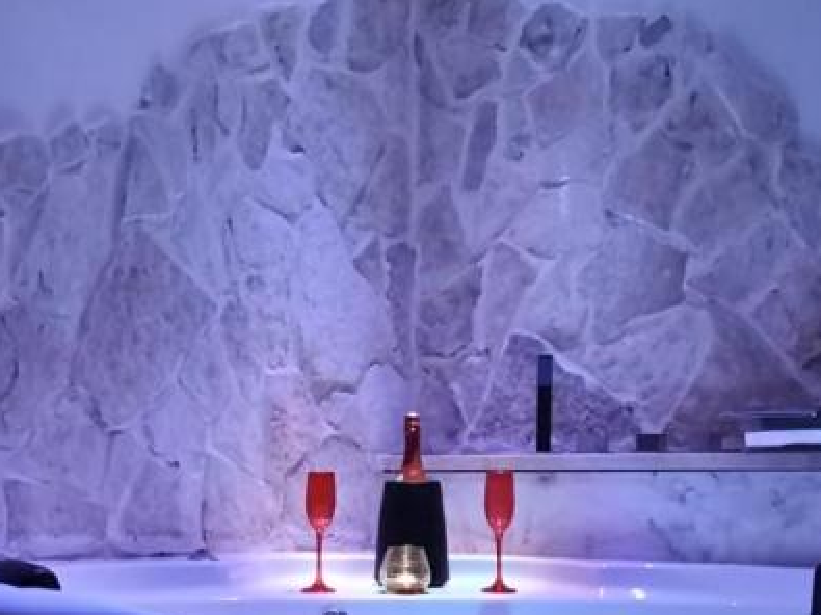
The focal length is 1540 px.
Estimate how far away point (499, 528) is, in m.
2.867
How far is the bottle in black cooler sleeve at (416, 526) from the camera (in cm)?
286.3
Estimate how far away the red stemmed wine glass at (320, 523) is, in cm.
284.8
